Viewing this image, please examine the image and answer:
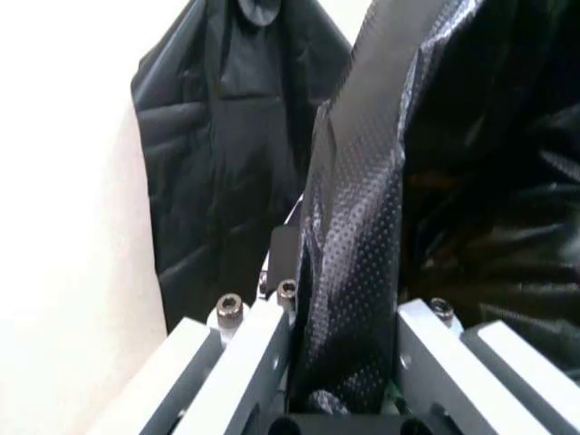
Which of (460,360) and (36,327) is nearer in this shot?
(460,360)

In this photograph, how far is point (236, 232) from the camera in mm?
384

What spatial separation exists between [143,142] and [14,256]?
0.571ft

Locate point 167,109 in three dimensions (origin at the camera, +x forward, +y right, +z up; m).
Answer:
(0.280, -0.117, 0.080)

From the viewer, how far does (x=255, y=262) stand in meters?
0.410

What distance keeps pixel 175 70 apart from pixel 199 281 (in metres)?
0.177

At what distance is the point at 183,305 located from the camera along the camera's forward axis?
0.329 meters

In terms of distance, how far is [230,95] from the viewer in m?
0.335

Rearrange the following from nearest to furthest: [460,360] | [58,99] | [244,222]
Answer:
[460,360], [58,99], [244,222]

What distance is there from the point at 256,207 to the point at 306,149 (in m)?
0.089

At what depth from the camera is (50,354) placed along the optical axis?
0.330 metres

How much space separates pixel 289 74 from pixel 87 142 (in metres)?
0.232

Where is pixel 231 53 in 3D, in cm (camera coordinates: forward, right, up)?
(32.5, -6.4, 14.0)

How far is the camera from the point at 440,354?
0.067 m

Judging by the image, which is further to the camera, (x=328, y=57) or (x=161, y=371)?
(x=328, y=57)

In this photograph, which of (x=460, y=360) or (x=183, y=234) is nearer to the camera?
(x=460, y=360)

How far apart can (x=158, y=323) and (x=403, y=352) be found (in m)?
0.366

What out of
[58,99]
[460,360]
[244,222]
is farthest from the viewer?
[244,222]

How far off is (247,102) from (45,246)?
24.9 cm

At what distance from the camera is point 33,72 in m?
0.276

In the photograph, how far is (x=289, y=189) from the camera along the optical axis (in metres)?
0.398

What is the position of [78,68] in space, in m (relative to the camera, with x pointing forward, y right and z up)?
(0.288, -0.210, 0.113)

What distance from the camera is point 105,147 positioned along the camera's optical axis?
311 millimetres
